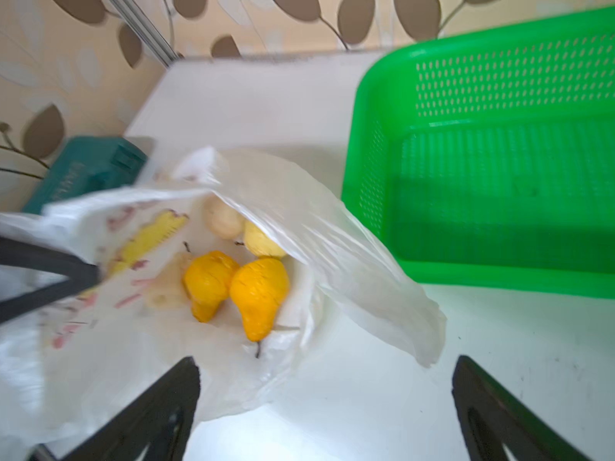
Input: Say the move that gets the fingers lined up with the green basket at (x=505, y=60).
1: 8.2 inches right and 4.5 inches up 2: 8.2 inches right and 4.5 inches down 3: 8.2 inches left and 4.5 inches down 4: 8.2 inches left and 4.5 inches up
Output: 1
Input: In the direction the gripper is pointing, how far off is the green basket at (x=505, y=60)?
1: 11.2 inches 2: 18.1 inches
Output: 1
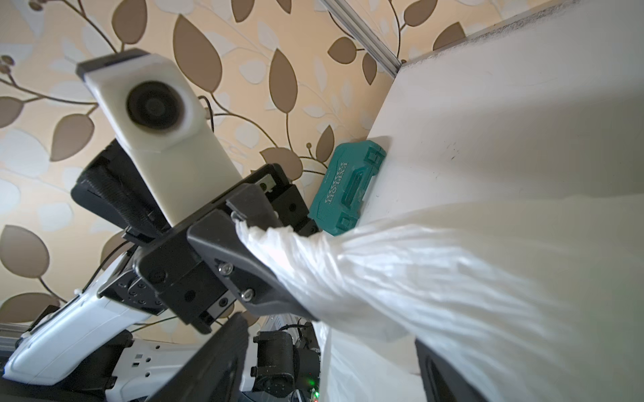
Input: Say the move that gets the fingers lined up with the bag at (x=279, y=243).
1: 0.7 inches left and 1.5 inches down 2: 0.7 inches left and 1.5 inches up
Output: 2
